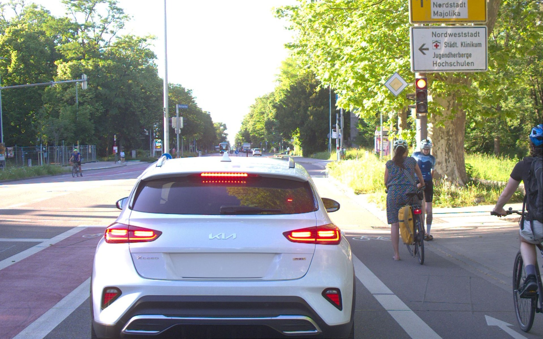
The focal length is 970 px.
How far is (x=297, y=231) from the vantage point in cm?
623

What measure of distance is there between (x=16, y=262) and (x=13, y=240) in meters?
3.08

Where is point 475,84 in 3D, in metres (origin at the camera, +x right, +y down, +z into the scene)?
(5.50, -2.15, 25.85)

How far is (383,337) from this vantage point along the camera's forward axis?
8196mm

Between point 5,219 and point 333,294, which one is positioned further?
point 5,219

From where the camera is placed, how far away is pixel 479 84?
25944 millimetres

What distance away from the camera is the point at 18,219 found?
20752 millimetres

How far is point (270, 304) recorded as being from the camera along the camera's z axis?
6.07 m

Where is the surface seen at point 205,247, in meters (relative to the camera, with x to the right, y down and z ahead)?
(-0.40, 0.51, 6.11)

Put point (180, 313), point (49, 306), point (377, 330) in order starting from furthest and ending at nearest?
point (49, 306) → point (377, 330) → point (180, 313)

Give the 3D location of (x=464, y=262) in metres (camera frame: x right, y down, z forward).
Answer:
(2.76, 1.36, 13.73)

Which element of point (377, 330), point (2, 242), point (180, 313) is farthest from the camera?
point (2, 242)

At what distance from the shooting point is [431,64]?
72.6 feet

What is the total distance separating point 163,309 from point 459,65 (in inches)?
676

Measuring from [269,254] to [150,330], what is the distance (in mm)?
900

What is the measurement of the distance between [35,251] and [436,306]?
708 cm

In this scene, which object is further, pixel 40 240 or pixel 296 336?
pixel 40 240

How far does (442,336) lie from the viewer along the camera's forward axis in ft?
27.0

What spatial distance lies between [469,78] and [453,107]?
0.86 metres

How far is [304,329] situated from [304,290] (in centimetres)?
24

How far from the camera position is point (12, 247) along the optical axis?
15.3 metres

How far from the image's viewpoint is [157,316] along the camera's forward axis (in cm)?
615

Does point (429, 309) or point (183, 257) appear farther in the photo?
point (429, 309)
